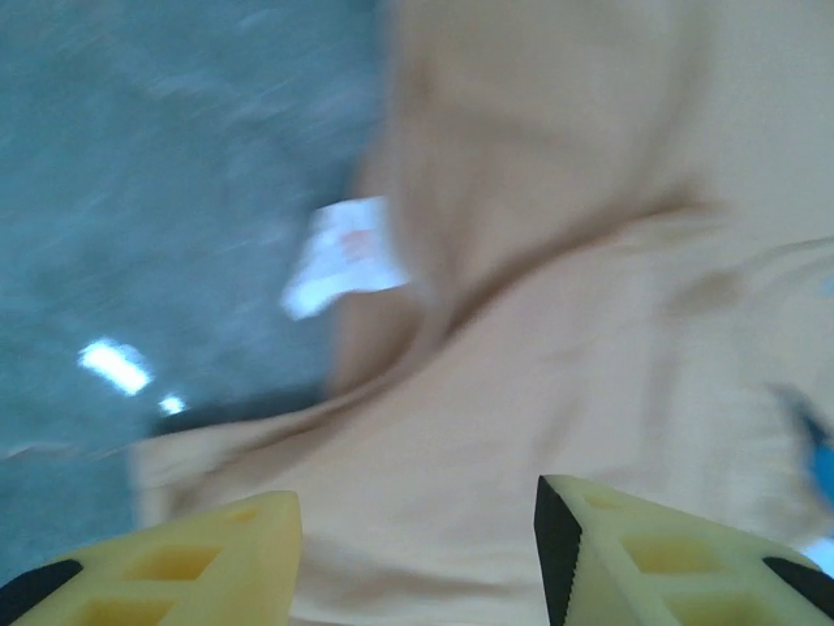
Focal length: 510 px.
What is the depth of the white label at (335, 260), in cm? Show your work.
Physical size ~ 2.6 cm
Opposite edges: (321, 208), (345, 292)
Size in the image = sqrt((345 - 321)**2 + (292 - 208)**2) = 87 px
Distance from the camera = focal length * physical size / size in the image = 510 * 2.6 / 87 = 15.2 cm
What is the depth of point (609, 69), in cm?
15.2
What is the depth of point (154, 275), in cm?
15.1
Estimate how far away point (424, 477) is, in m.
0.174
